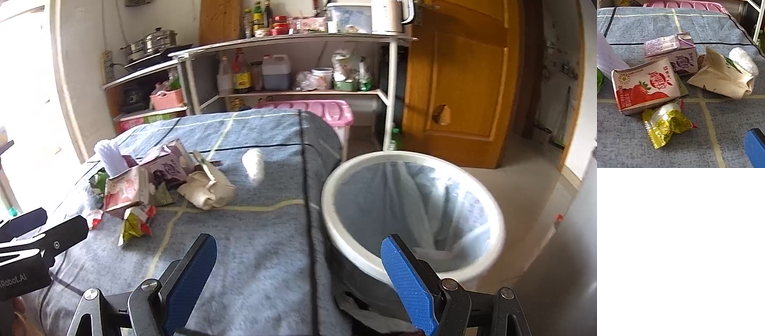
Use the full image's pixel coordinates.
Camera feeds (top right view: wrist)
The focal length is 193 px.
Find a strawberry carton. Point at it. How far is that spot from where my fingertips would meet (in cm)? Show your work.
Where the fingertips would meet: pixel (666, 124), depth ≈ 13.1 cm
Strawberry carton: pixel (645, 88), depth ≈ 21.7 cm
Ahead = object depth − fingertip depth = 21.7 − 13.1 = 8.6 cm
Right of the fingertips ≈ -2.4 cm
Down from the fingertips ≈ -1.8 cm
Straight-line distance = √(ahead² + right² + down²) = √(8.6² + (-2.4)² + (-1.8)²) = 9.1 cm
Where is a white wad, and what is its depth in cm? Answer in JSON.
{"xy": [743, 59], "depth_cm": 30.5}
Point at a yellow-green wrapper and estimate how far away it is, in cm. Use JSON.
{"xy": [669, 127], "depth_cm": 19.6}
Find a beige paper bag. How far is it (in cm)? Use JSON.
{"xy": [720, 75], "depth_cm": 26.6}
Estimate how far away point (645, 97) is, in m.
0.21
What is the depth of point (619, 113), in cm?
23.7
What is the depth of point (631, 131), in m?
0.21
